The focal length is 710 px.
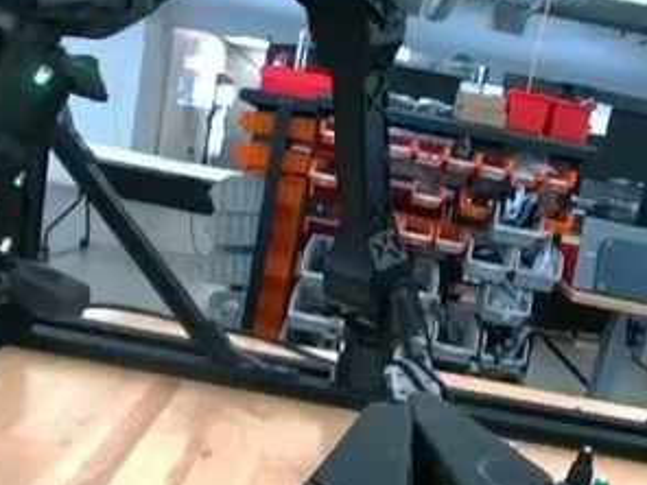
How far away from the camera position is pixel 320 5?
0.588 meters

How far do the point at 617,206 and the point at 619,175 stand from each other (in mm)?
530

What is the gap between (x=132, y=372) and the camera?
0.697m

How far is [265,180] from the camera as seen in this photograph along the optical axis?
2.710 meters

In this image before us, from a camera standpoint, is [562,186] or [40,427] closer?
[40,427]

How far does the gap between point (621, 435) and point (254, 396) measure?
0.381 meters

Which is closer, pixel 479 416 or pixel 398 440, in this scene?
pixel 398 440

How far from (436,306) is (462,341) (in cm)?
14.7

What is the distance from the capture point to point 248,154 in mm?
2804

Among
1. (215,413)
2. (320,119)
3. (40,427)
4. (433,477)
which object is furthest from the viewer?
(320,119)

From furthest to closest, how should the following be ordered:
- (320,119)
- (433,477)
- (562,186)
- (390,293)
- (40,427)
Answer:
(320,119)
(562,186)
(390,293)
(40,427)
(433,477)

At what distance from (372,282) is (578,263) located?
1765mm

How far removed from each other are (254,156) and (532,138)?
109.2cm

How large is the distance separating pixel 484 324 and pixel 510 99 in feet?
2.391

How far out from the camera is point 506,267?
2.230 metres

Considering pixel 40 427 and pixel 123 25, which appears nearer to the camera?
pixel 123 25

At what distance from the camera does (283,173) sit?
2.657 meters

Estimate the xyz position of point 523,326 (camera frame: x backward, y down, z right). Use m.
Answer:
(-2.274, 0.277, 0.654)

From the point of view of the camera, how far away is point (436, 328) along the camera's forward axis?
7.724ft

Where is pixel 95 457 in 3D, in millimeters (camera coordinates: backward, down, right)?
(-511, 159, -168)

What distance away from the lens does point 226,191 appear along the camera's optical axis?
2.852m

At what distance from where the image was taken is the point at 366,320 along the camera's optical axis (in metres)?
0.701

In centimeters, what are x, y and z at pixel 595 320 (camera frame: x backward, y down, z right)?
(-259.6, 29.2, 101.8)
